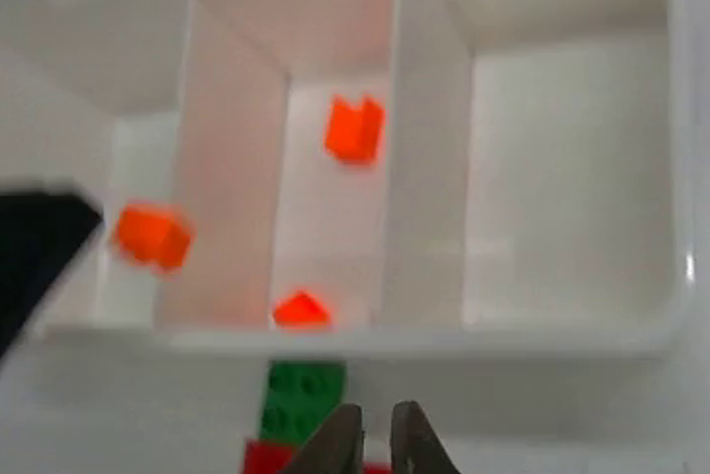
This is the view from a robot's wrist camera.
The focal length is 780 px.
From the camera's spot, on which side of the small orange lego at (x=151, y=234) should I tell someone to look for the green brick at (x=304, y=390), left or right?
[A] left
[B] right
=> B
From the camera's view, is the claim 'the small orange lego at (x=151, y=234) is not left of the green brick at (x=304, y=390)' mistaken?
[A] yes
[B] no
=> A
